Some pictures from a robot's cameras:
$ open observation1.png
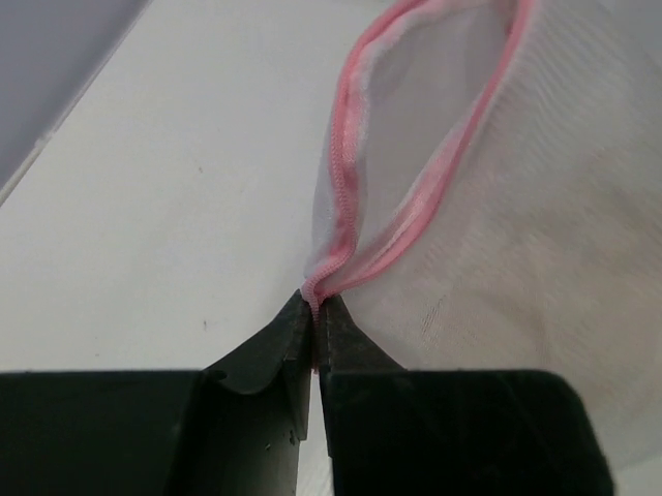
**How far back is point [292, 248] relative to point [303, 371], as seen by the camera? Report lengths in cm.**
22.3

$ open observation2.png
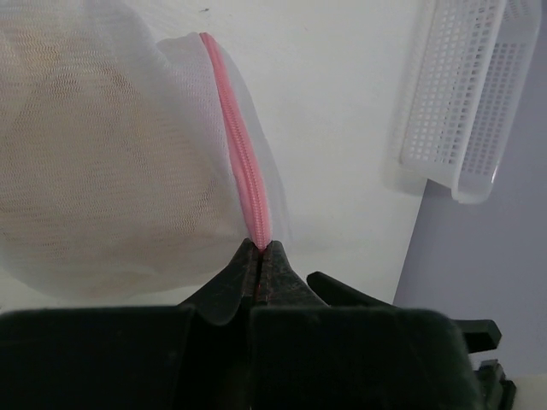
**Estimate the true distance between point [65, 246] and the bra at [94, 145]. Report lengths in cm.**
6.5

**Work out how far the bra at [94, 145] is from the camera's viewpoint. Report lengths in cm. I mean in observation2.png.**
20.1

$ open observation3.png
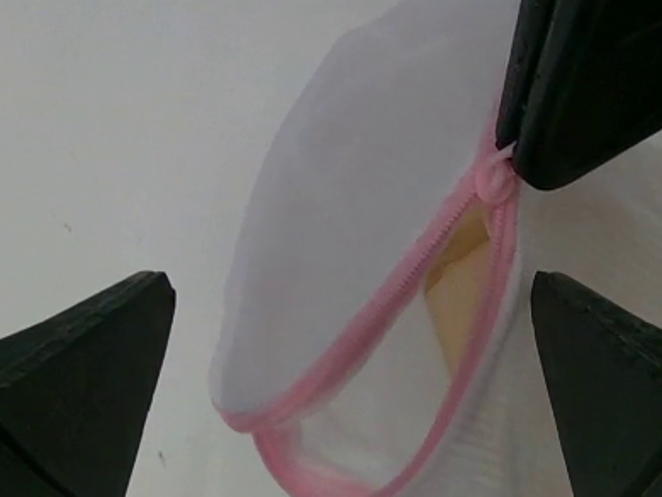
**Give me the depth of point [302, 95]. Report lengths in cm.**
35.0

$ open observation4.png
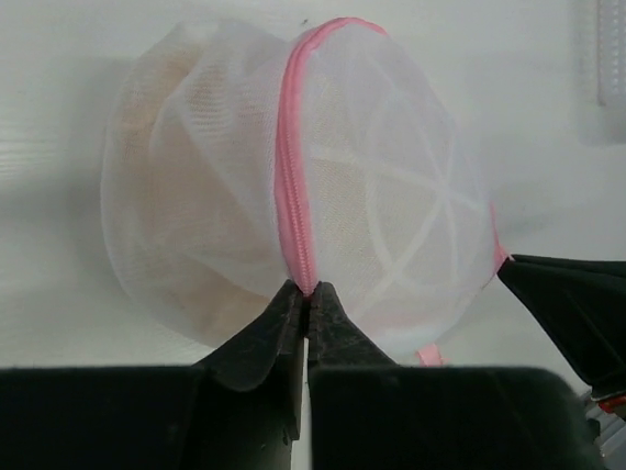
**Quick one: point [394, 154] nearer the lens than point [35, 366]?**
Yes

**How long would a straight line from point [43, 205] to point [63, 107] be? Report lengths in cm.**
4.9

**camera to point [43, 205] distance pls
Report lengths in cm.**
21.0

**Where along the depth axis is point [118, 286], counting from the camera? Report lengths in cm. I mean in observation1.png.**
35.2

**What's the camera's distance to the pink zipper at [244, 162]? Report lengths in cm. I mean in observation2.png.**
13.8

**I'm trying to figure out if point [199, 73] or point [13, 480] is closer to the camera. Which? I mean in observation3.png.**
point [13, 480]

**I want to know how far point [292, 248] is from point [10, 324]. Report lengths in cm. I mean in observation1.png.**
27.2

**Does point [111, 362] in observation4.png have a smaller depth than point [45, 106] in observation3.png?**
Yes

